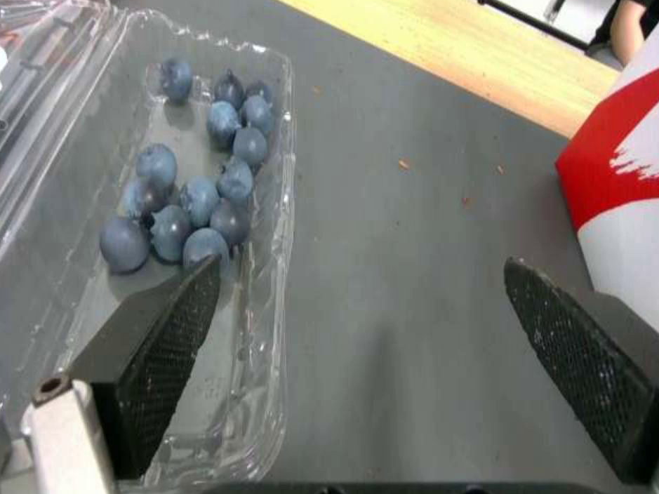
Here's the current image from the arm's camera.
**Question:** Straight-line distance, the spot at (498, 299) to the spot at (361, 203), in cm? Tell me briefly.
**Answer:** Just about 9.5cm.

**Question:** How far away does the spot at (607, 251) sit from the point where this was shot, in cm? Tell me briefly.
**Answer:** Looks like 21.1cm.

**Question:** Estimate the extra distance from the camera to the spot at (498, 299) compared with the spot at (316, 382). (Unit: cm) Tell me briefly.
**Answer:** 5.2cm behind.

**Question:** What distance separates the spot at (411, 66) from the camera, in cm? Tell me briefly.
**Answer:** 34.2cm.

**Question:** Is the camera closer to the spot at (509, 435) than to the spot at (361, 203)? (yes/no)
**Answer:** Yes.

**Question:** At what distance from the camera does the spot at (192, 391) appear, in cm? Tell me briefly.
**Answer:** Depth: 14.3cm.

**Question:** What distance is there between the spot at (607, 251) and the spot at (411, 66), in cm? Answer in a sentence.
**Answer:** I'd say 21.2cm.

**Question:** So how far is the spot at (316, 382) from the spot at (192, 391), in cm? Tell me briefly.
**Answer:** Close to 5.3cm.

